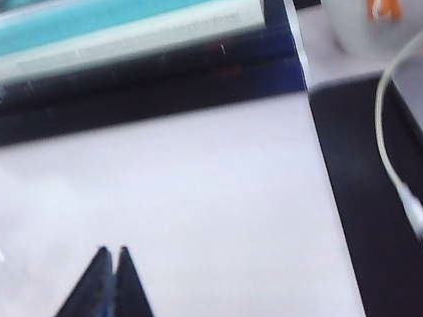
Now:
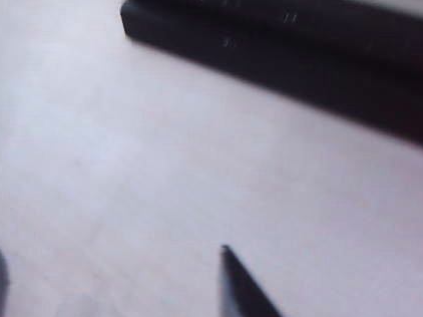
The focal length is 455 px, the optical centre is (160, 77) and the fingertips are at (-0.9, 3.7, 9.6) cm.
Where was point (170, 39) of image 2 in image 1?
[19, 132]
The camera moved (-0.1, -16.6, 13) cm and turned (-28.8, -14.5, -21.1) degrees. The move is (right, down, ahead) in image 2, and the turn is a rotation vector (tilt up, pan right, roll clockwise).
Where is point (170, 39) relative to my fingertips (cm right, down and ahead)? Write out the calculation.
In image 1: (19, 132)
Lens distortion: small
Corrected for the turn = (19, 132) rotated by (28.8, 14.5, 21.1) degrees = (165, -136)
Disparity in y = -136 - 39 = -175 px
Pixels from centre = -136 - 77 = -213 px
Depth = (focal length * move down - pixels from centre * move ahead) / disparity = (455 * (-16.6) - (-213) * 13) / (-175) = (-7553 - (-2769)) / (-175) = -4784 / (-175) = 27.3 cm
Right of the camera = (x - centre x) * depth / focal length = (170 - 160) * 27.3 / 455 = 0.6 cm
Down from the camera = (y - centre y) * depth / focal length = (39 - 77) * 27.3 / 455 = -2.3 cm
From the fingertips = (right, down, depth) - fingertips = (0.6, -2.3, 27.3) - (-0.9, 3.7, 9.6) = (1.5, -6.0, 17.7) cm
If I closed now, would that point be between the fingertips? no
